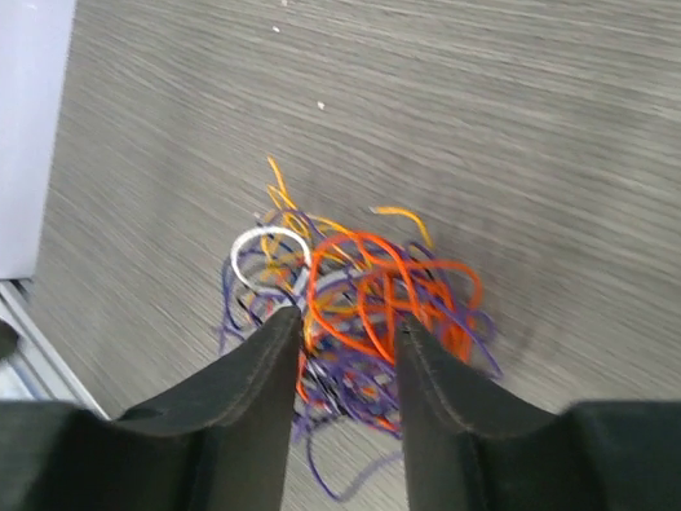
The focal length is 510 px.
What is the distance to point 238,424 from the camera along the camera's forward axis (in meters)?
0.068

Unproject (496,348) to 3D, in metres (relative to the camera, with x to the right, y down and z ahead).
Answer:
(0.064, 0.038, 0.204)

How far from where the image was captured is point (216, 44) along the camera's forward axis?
30.7 centimetres

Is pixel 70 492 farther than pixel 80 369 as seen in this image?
No

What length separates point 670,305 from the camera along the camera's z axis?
0.542 feet

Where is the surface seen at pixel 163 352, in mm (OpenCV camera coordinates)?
(-123, 68, 355)

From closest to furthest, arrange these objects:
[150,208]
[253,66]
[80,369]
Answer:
[253,66] < [150,208] < [80,369]

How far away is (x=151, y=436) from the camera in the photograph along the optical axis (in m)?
0.044

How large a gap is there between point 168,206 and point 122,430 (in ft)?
1.057

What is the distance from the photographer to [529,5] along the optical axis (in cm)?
19.1

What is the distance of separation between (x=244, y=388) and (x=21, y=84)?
50.5cm

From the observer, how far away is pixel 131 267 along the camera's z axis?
37.6cm

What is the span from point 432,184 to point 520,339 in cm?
7.5

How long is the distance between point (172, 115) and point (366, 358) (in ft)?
0.752

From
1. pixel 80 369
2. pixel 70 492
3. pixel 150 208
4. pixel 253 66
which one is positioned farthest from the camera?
pixel 80 369

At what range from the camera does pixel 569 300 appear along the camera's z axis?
0.186 m

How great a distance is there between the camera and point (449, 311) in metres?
0.198

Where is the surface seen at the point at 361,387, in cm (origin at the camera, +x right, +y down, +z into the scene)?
(0.8, 5.2, 19.9)

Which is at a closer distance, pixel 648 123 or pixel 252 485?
pixel 252 485

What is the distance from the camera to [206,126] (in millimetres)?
316

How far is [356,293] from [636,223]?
0.104 meters

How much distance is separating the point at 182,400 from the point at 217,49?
0.890 feet

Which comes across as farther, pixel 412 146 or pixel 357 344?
pixel 412 146
